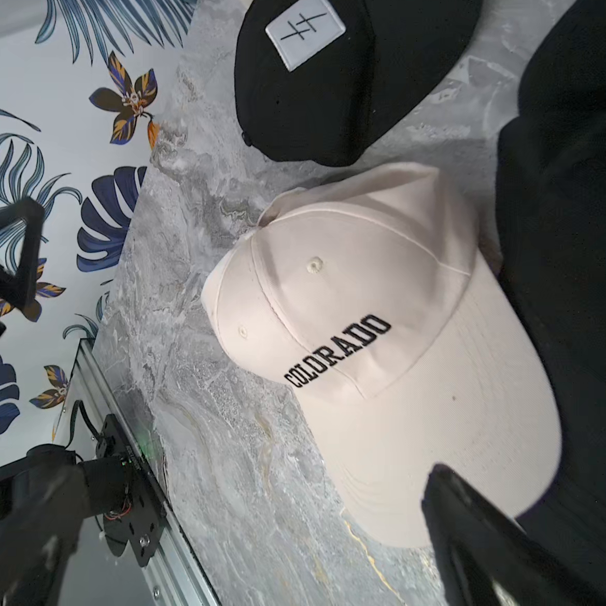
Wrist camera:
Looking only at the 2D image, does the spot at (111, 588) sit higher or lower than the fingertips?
lower
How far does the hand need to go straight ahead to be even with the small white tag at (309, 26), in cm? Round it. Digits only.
26
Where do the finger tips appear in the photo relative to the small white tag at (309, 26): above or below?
below
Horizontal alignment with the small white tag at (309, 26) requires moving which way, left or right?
right
